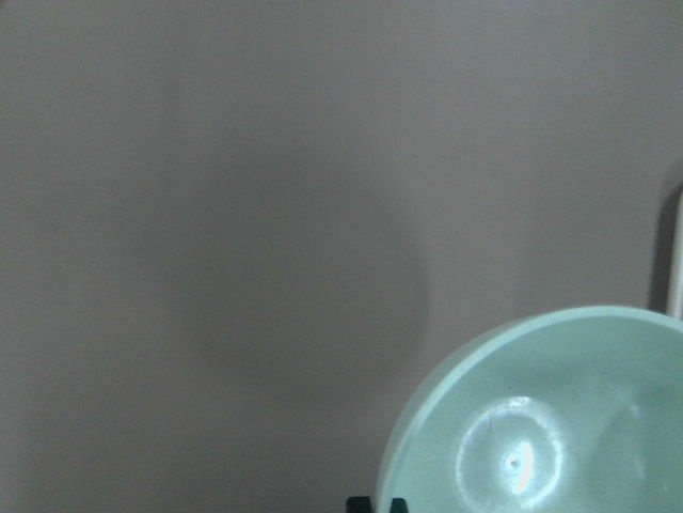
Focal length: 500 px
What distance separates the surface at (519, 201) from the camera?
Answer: 299 millimeters
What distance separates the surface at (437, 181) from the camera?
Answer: 292 millimeters
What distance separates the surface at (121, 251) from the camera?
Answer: 267 millimeters
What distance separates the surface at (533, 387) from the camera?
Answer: 194 millimeters
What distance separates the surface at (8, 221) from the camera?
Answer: 258 millimeters
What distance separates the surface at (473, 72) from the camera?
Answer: 296 millimeters
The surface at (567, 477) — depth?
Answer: 198 millimeters
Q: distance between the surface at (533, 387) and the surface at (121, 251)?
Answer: 213 millimeters
